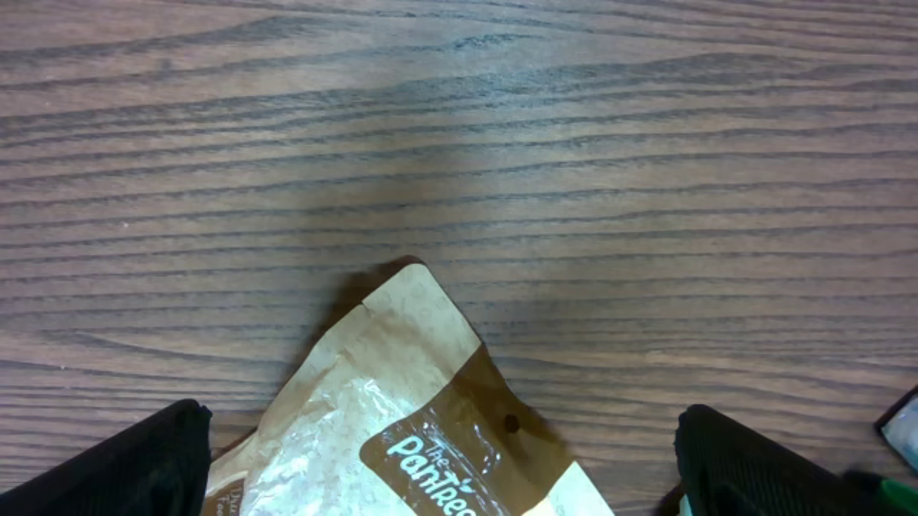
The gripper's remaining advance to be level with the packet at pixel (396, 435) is 5.5 cm.
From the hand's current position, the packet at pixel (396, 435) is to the left.
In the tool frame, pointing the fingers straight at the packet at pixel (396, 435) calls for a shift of 2.1 cm left and 5.8 cm down.
